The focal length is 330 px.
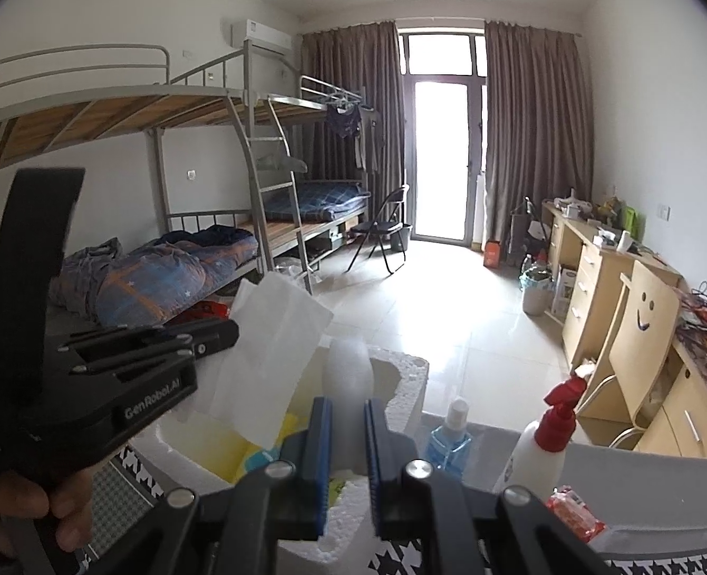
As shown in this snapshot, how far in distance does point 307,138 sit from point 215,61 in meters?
2.200

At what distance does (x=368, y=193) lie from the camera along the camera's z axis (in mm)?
3478

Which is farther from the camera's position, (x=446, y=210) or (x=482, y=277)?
(x=446, y=210)

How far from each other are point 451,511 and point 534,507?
23 mm

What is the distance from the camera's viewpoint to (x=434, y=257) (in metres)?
3.247

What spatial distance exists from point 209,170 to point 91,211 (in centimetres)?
119.9

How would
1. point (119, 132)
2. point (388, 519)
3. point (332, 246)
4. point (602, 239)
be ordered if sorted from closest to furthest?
point (388, 519), point (602, 239), point (119, 132), point (332, 246)

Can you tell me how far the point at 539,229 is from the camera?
2.533 metres

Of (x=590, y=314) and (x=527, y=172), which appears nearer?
(x=590, y=314)

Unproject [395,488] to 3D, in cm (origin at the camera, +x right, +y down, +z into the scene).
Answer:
(1.1, 5.1, 7.1)

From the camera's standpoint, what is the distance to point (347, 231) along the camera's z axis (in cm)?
331.8

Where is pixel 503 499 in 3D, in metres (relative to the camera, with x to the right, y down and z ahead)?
(0.038, 0.051, 0.061)

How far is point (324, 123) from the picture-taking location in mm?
3525

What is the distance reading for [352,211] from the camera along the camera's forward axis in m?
3.263

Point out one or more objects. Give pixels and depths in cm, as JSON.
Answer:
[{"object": "box", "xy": [404, 387], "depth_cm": 22.0}, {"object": "blue liquid bottle", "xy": [448, 440], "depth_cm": 25.4}, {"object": "red packet", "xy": [573, 514], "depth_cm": 20.6}, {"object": "red-capped spray bottle", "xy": [539, 456], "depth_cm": 16.8}]

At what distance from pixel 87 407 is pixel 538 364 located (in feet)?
6.530

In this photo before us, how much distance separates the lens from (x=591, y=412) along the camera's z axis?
1102 mm

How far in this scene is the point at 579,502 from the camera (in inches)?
8.80
